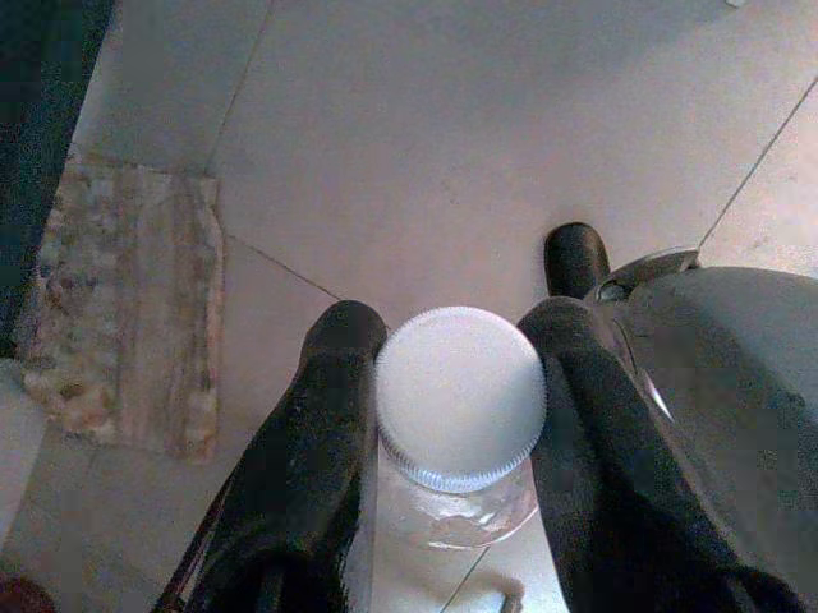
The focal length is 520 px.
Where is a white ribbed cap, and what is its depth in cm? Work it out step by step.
Position in the image: (460, 397)
Edges: (460, 307), (460, 492)
Apparent size = 492 - 307 = 185 px
Real size: about 2.9 cm
Depth = focal length * real size / apparent size = 520 * 2.9 / 185 = 8.2 cm
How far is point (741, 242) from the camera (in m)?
0.565
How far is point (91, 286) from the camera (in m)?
0.722
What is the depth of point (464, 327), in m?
0.084
